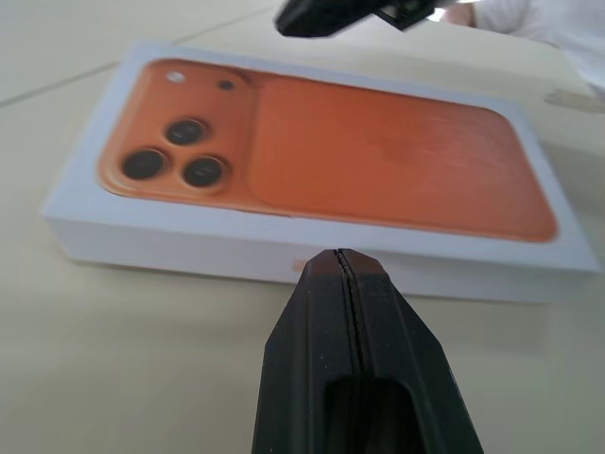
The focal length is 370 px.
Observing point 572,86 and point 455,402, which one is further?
point 572,86

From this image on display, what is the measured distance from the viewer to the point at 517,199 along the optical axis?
5.81 inches

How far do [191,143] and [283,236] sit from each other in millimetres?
50

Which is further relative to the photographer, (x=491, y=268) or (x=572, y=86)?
(x=572, y=86)

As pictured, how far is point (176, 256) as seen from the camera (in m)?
0.124

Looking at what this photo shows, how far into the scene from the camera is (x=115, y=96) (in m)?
0.143

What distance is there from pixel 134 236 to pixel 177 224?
0.015 m

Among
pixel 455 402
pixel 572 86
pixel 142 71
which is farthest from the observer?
pixel 572 86

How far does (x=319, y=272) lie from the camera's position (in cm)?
7.7

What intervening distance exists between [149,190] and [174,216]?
0.013 m

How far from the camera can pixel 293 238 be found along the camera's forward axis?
0.116 meters

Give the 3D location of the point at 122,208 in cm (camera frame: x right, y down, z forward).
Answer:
(-5.5, -0.6, 11.5)

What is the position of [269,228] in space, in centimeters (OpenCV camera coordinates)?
(-1.0, 0.0, 11.7)

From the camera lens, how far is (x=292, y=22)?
0.202 metres

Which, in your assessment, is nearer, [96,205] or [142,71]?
[96,205]

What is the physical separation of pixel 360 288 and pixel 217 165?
0.255 feet

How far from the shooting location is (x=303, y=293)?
72 mm

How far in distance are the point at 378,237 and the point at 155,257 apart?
0.074 metres

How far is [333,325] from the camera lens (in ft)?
0.207

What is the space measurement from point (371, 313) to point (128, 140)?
108 mm

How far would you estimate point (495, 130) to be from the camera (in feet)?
0.575

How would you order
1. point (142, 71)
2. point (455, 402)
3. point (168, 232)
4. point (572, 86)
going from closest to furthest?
point (455, 402)
point (168, 232)
point (142, 71)
point (572, 86)

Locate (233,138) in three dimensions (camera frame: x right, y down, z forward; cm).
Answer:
(-2.6, -3.3, 13.8)
